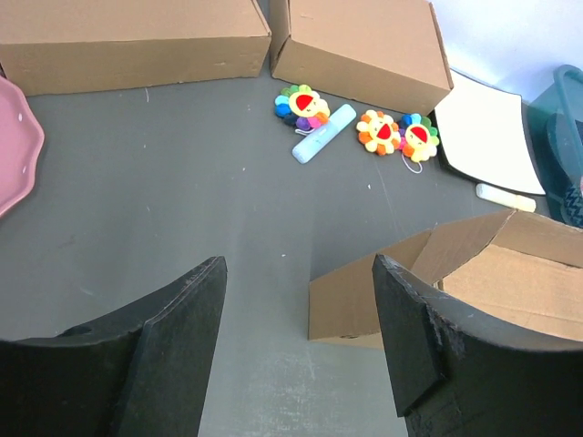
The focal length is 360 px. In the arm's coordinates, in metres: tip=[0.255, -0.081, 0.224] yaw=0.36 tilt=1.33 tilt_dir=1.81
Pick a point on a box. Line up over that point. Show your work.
Box: pixel (375, 52)
Where the gripper would land: (205, 327)
Gap right in the image ≈ 0.170 m
Gap up in the image ≈ 0.354 m
Image right, in the arm's axes = (cos(yaw), sin(yaw)) = (cos(0.36), sin(0.36)) = (0.936, 0.352)
Image up, in the arm's axes = (-sin(yaw), cos(yaw)) = (-0.352, 0.936)
Move = gap right × image right + gap up × image up = 0.170 × (0.936, 0.352) + 0.354 × (-0.352, 0.936) = (0.035, 0.391) m
Target = tip + move = (0.255, -0.081) + (0.035, 0.391) = (0.290, 0.310) m
Distance to move = √(0.035² + 0.391²) = 0.393 m
Lined up before the move (within 0.02 m)? 0.393 ≥ 0.02, so no
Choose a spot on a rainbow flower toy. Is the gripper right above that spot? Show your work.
Rainbow flower toy: pixel (302, 109)
Where the gripper would land: (205, 327)
Gap right in the image ≈ 0.085 m
Gap up in the image ≈ 0.264 m
Image right, in the arm's axes = (cos(yaw), sin(yaw)) = (cos(0.36), sin(0.36)) = (0.936, 0.352)
Image up, in the arm's axes = (-sin(yaw), cos(yaw)) = (-0.352, 0.936)
Move = gap right × image right + gap up × image up = 0.085 × (0.936, 0.352) + 0.264 × (-0.352, 0.936) = (-0.013, 0.277) m
Target = tip + move = (0.255, -0.081) + (-0.013, 0.277) = (0.242, 0.196) m
Distance to move = √((-0.013)² + 0.277²) = 0.277 m
Lined up (within 0.02 m)? 0.277 ≥ 0.02, so no
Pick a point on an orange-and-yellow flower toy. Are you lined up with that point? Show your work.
Orange-and-yellow flower toy: pixel (377, 127)
Where the gripper would land: (205, 327)
Gap right in the image ≈ 0.195 m
Gap up in the image ≈ 0.268 m
Image right, in the arm's axes = (cos(yaw), sin(yaw)) = (cos(0.36), sin(0.36)) = (0.936, 0.352)
Image up, in the arm's axes = (-sin(yaw), cos(yaw)) = (-0.352, 0.936)
Move = gap right × image right + gap up × image up = 0.195 × (0.936, 0.352) + 0.268 × (-0.352, 0.936) = (0.088, 0.319) m
Target = tip + move = (0.255, -0.081) + (0.088, 0.319) = (0.343, 0.238) m
Distance to move = √(0.088² + 0.319²) = 0.331 m
Lined up (within 0.02 m)? 0.331 ≥ 0.02, so no
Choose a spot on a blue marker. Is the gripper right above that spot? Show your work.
Blue marker: pixel (308, 147)
Where the gripper would land: (205, 327)
Gap right in the image ≈ 0.096 m
Gap up in the image ≈ 0.213 m
Image right, in the arm's axes = (cos(yaw), sin(yaw)) = (cos(0.36), sin(0.36)) = (0.936, 0.352)
Image up, in the arm's axes = (-sin(yaw), cos(yaw)) = (-0.352, 0.936)
Move = gap right × image right + gap up × image up = 0.096 × (0.936, 0.352) + 0.213 × (-0.352, 0.936) = (0.015, 0.233) m
Target = tip + move = (0.255, -0.081) + (0.015, 0.233) = (0.270, 0.152) m
Distance to move = √(0.015² + 0.233²) = 0.233 m
Lined up (within 0.02 m)? 0.233 ≥ 0.02, so no
